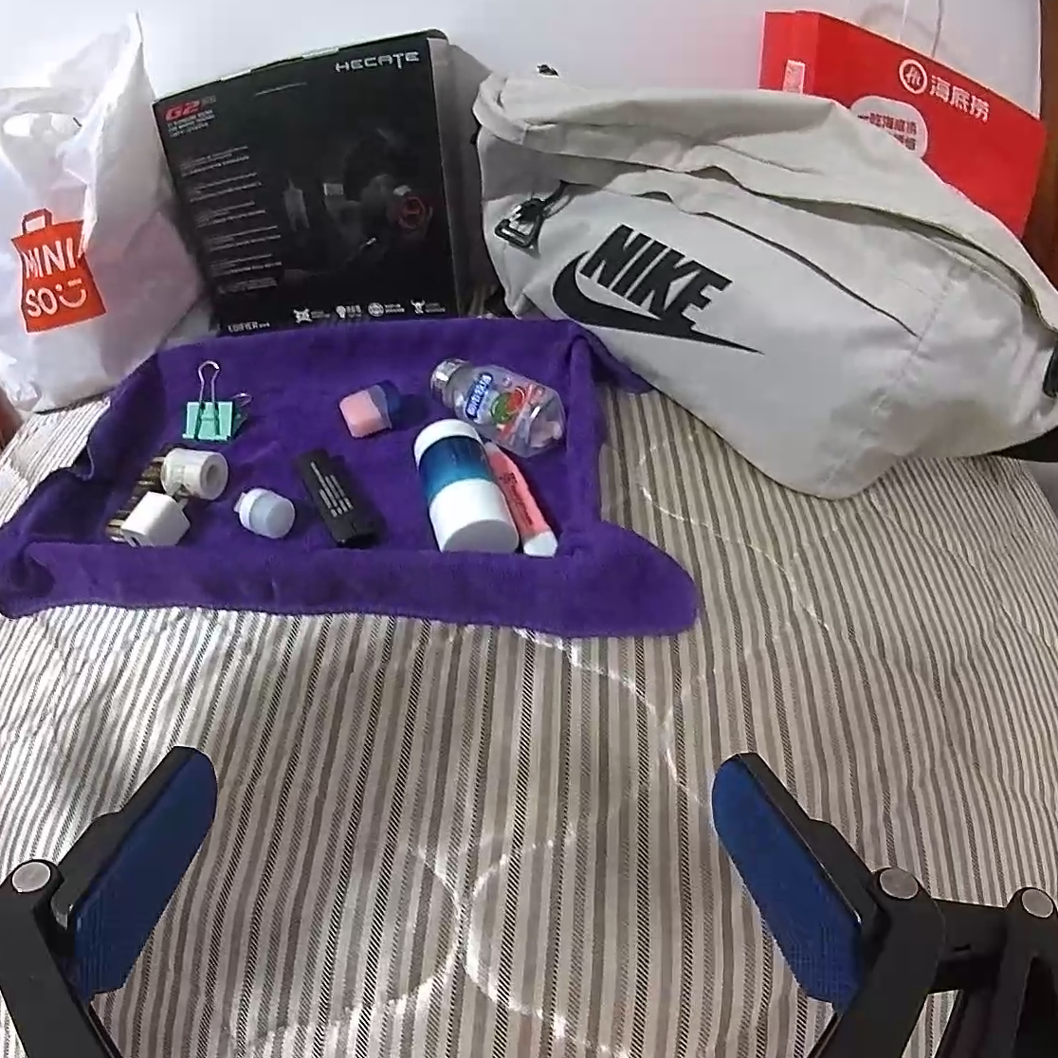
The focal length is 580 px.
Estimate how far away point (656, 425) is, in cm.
33.6
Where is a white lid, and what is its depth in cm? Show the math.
Position in the image: (451, 427)
Endpoints: (413, 447), (472, 426)
Size in pixels = √((472 - 413)² + (447 - 426)²) = 63 px
Real size ≈ 3.2 cm
Depth = focal length · real size / size in pixels = 580 · 3.2 / 63 = 29.5 cm
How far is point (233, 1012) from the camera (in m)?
0.164
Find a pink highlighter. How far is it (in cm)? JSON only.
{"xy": [530, 520], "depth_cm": 27.5}
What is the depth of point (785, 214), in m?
0.219
